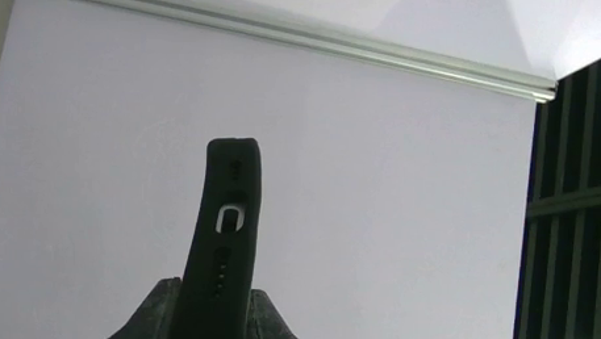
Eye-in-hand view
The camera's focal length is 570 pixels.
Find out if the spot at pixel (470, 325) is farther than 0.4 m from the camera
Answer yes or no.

yes

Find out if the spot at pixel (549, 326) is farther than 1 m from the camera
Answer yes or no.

yes

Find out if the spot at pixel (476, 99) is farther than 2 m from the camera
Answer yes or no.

no

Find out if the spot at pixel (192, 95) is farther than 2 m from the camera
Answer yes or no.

no

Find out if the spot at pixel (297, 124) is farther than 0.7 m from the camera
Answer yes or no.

yes

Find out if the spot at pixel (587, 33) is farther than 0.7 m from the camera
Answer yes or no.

yes

